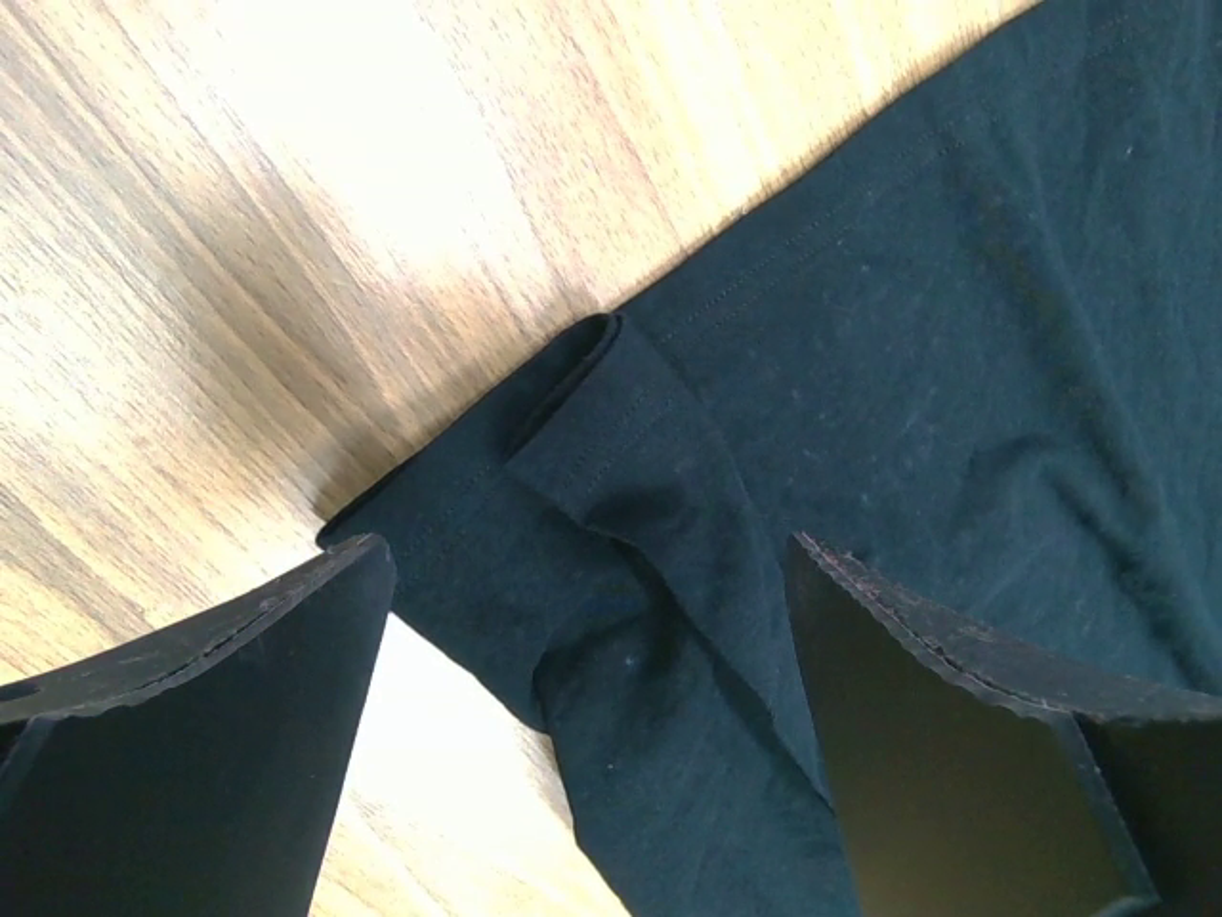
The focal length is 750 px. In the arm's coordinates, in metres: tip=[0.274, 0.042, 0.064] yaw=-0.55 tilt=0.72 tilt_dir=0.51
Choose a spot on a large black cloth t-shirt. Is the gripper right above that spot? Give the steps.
Large black cloth t-shirt: pixel (944, 363)
Where the gripper would land: (530, 497)
Offset right in the picture ~ 0.144 m
Offset up in the picture ~ 0.024 m
Picture right, in the arm's axes = (cos(yaw), sin(yaw)) = (cos(-0.55), sin(-0.55)) = (0.853, -0.523)
Picture up, in the arm's axes = (-sin(yaw), cos(yaw)) = (0.523, 0.853)
Move = offset right * picture right + offset up * picture up = 0.144 * (0.853, -0.523) + 0.024 * (0.523, 0.853) = (0.135, -0.055) m
Goal = tip + move = (0.274, 0.042) + (0.135, -0.055) = (0.409, -0.013) m
Length of the move = sqrt(0.135**2 + (-0.055)**2) = 0.146 m
Lined up (within 0.02 m)? 0.146 >= 0.02, so no
